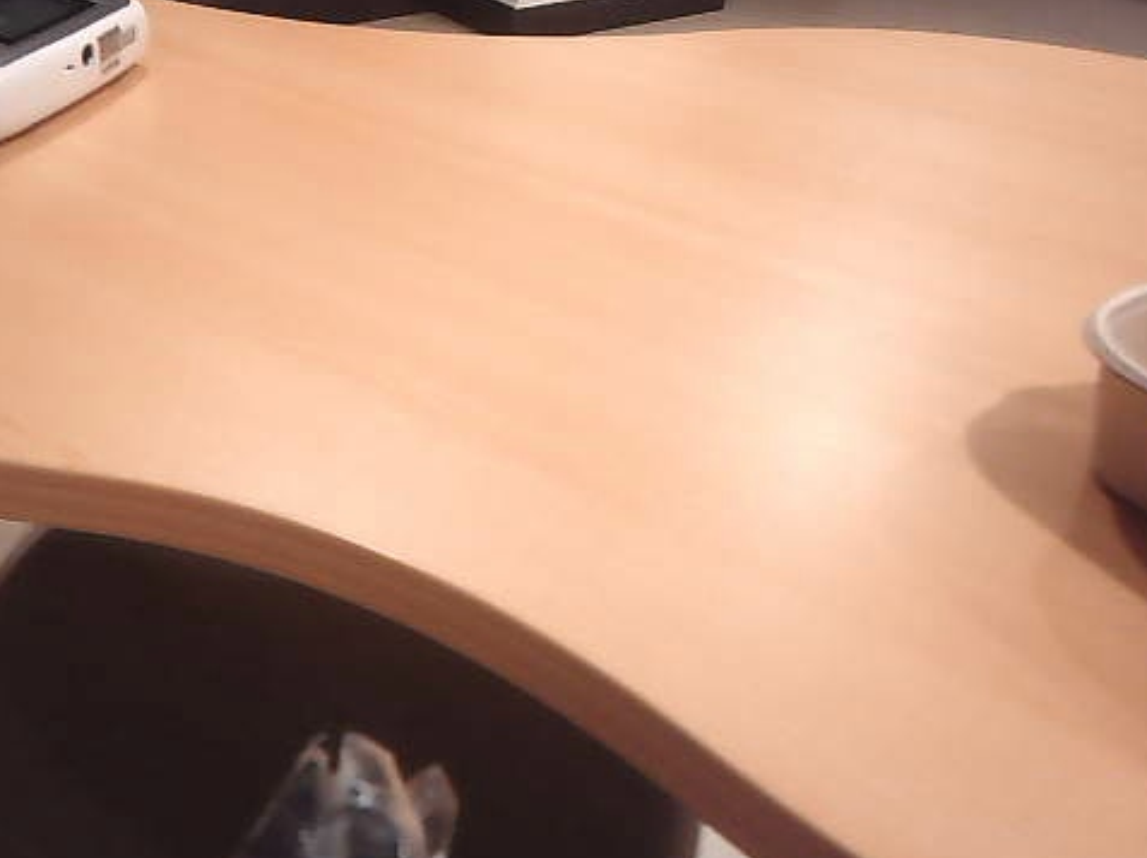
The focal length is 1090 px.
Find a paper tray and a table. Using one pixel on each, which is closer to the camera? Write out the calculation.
Paper tray: pixel (1140, 395), depth: about 33.1 cm
Table: pixel (556, 330), depth: about 42.9 cm
Depths: 33.1 < 42.9
Closer: paper tray
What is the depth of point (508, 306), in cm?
44.2
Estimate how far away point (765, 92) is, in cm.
68.7
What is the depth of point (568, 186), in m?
0.549
